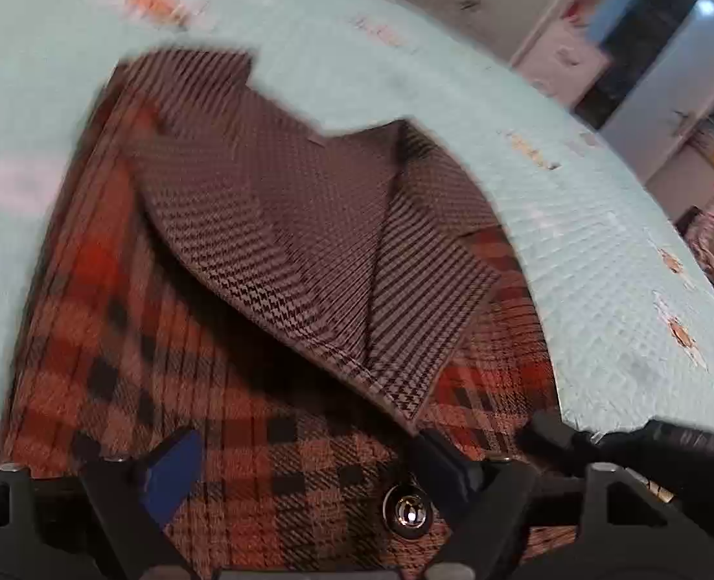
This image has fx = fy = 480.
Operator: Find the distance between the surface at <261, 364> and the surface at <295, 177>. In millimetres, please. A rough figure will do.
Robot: 140 millimeters
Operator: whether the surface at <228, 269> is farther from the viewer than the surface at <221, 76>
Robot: no
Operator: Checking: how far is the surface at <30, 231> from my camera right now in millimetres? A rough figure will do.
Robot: 170 millimeters
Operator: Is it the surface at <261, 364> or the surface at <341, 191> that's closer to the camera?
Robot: the surface at <261, 364>
